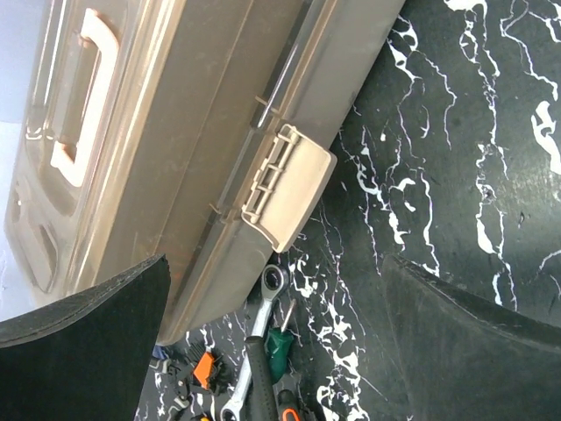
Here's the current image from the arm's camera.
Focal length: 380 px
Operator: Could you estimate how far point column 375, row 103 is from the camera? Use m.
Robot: Approx. 0.353 meters.
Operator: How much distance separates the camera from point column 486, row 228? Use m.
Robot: Approx. 0.293 meters.
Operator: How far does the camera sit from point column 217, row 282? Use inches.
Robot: Approx. 14.5 inches.
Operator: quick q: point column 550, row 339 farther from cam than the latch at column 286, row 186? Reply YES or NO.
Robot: NO.
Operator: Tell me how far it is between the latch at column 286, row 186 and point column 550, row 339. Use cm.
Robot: Approx. 23.7 centimeters.
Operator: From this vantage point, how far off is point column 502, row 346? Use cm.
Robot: Approx. 7.0 centimeters.
